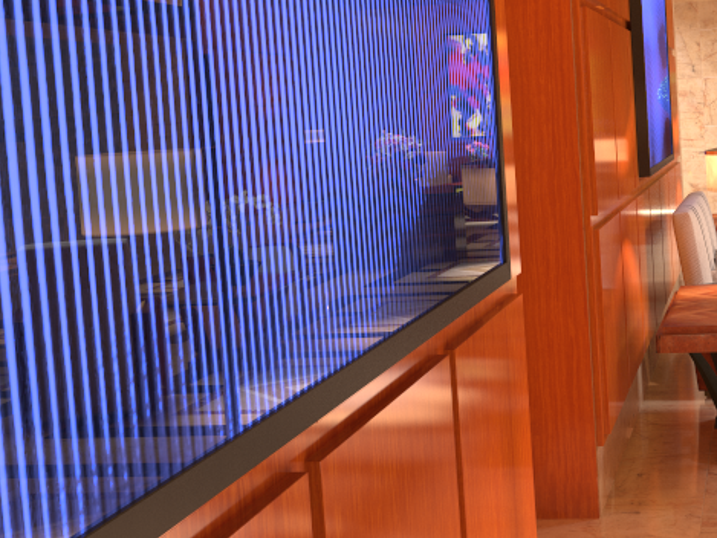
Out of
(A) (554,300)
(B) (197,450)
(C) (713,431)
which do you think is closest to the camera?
(B) (197,450)

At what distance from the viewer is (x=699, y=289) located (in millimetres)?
6201

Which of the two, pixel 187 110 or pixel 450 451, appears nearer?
pixel 187 110

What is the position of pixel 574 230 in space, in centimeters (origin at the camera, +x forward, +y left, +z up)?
(477, -77, 14)

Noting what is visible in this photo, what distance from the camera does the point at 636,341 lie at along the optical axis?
6031 mm

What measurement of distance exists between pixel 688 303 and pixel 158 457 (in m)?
4.87

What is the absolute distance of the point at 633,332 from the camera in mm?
5909

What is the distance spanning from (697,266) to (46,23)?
5937 millimetres

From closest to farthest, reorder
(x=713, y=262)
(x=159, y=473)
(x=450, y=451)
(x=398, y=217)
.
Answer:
1. (x=159, y=473)
2. (x=398, y=217)
3. (x=450, y=451)
4. (x=713, y=262)

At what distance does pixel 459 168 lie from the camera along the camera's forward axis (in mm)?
2391

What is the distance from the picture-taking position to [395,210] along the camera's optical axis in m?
1.97

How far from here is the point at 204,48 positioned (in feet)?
4.34

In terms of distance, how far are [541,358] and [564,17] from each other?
1220 millimetres

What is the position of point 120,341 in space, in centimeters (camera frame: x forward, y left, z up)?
(114, 19, -6)

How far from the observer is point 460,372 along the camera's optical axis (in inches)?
101

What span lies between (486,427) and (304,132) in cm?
132

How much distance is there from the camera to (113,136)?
1.14 m

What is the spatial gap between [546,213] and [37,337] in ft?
12.7

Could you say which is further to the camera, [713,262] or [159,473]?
[713,262]

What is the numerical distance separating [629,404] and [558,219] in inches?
62.2

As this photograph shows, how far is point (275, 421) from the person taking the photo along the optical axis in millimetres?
1457

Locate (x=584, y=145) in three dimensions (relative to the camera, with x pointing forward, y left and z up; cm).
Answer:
(475, -80, 44)

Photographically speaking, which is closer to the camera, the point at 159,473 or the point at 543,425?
the point at 159,473
